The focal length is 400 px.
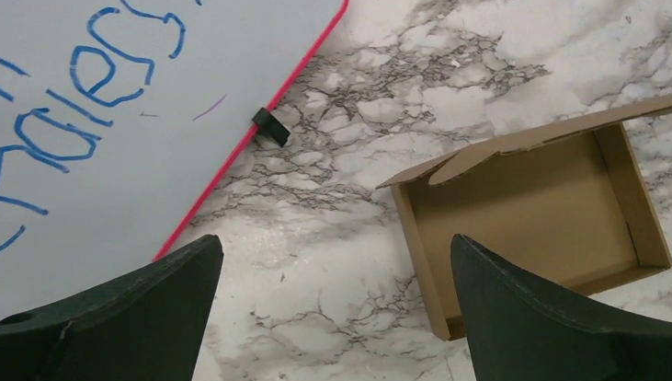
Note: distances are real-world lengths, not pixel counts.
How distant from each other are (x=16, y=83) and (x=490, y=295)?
0.246m

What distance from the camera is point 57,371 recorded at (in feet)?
0.223

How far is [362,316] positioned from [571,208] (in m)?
0.206

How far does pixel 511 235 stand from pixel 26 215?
0.343 m

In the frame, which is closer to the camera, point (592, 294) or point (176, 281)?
point (176, 281)

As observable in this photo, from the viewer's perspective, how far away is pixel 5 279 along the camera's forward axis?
237 mm

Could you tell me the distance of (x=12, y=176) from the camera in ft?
0.731

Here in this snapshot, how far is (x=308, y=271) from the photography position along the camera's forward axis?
323 millimetres

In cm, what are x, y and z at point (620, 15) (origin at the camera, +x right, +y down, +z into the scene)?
(27.9, -17.1, 37.4)

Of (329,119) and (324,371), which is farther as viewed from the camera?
(329,119)

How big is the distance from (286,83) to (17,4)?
0.164m

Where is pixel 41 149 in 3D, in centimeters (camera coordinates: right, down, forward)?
(-16.4, -2.3, 22.7)

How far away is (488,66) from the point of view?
0.359 metres

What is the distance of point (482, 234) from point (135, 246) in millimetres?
268

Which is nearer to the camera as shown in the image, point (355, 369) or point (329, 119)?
point (355, 369)

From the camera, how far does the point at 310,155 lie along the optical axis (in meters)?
0.338

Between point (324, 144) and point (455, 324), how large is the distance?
0.602ft

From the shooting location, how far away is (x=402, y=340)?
0.317 meters

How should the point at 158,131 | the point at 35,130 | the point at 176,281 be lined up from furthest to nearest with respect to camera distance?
the point at 158,131 → the point at 35,130 → the point at 176,281

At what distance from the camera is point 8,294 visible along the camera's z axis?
24.0 cm

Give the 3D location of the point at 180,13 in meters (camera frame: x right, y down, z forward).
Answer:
(-0.096, -0.109, 0.250)

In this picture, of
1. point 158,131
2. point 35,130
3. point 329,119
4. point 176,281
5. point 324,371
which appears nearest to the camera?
point 176,281

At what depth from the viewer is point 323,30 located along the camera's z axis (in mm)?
322
